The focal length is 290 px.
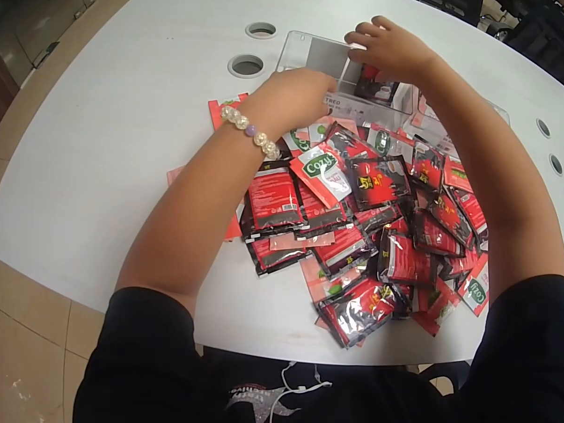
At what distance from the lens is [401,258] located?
0.331 m

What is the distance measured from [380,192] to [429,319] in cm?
18.4

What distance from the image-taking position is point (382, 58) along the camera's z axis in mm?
329

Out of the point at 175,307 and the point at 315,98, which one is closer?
the point at 175,307

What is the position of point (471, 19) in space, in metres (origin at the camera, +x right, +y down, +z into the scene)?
(0.753, -0.746, 0.755)

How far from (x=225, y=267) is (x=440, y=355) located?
0.312 meters

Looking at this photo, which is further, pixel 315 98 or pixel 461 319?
pixel 461 319

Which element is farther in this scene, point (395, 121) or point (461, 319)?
point (395, 121)

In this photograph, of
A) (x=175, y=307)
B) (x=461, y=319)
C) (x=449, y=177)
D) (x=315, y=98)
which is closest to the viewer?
(x=175, y=307)

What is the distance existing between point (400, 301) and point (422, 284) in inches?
1.49

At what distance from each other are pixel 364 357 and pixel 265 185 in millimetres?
245

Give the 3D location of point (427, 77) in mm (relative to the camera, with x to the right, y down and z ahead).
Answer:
(178, -162, 290)

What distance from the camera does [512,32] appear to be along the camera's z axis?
930 mm

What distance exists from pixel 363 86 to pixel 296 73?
0.212 meters

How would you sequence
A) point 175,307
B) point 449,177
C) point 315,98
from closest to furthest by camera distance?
point 175,307 → point 315,98 → point 449,177

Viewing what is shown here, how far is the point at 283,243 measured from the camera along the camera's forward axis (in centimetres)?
33.5

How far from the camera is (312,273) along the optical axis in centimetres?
33.7

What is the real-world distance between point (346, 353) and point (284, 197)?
0.205 metres

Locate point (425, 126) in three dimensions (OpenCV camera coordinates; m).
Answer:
(0.245, -0.142, 0.430)

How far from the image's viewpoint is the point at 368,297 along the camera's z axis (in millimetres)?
320

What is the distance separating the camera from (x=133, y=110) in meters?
0.405

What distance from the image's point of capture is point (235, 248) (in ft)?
1.106

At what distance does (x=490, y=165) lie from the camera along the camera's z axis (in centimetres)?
22.1
